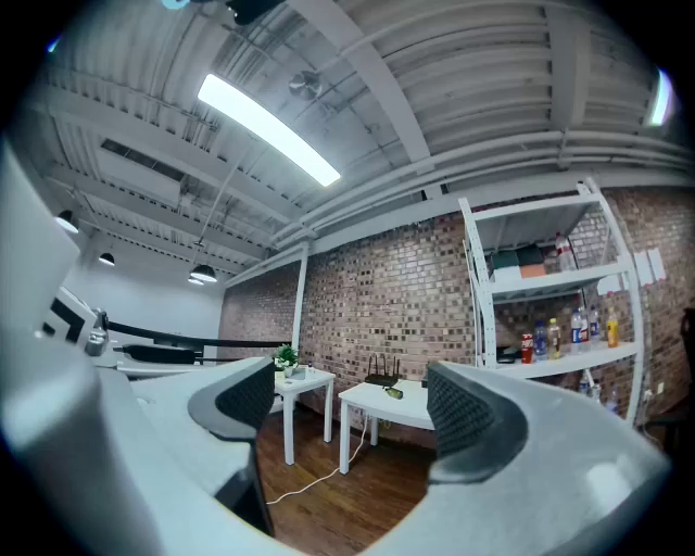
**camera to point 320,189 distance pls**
Roughly 203.6 centimetres from the viewpoint.

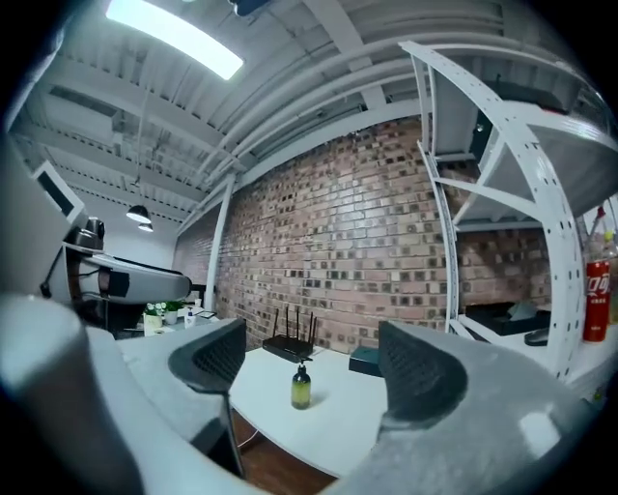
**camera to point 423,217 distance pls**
Roughly 63.5 centimetres from the viewpoint.

